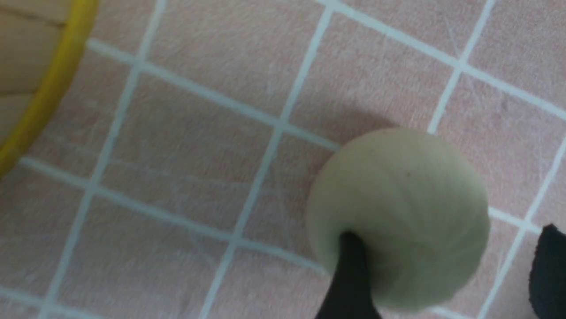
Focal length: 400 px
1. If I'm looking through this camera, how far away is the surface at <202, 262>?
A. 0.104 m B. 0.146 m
B
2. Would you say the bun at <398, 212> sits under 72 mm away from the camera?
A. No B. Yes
A
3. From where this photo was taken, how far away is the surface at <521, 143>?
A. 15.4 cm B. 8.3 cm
A
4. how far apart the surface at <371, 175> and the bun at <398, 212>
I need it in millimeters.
12 mm
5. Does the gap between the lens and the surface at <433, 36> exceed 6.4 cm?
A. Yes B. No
A
